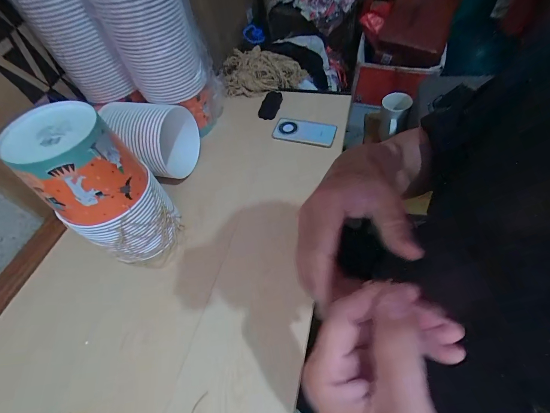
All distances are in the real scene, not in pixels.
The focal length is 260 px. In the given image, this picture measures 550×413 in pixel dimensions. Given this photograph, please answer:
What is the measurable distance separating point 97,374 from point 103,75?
0.619 metres

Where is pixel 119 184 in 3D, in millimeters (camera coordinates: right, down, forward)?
(-247, -36, 422)

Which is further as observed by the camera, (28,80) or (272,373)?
(28,80)

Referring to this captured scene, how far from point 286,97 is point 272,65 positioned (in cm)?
13.8

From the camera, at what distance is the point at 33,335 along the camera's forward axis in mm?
471

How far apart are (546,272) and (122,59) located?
81.7 centimetres

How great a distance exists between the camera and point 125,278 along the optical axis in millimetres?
532

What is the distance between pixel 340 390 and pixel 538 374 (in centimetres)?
30.5

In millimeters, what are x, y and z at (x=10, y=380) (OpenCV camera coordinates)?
(-442, 290, 442)

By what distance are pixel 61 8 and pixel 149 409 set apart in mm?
746

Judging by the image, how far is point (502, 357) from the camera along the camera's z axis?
1.034 ft

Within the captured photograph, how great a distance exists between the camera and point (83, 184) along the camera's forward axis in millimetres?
381

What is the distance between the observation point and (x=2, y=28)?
0.524 meters

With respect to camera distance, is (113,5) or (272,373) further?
(113,5)

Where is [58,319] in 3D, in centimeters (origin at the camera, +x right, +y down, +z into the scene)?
(-39.7, 20.7, 48.5)

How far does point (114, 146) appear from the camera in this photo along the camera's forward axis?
0.408 metres

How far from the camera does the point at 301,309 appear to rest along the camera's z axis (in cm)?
47.5

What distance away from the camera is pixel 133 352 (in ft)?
1.519

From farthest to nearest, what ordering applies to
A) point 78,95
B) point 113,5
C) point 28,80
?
point 78,95, point 28,80, point 113,5

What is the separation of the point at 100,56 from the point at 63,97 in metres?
0.169

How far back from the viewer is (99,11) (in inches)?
20.34

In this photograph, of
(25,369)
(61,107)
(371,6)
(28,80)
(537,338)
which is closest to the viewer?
(537,338)

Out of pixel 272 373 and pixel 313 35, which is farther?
pixel 313 35
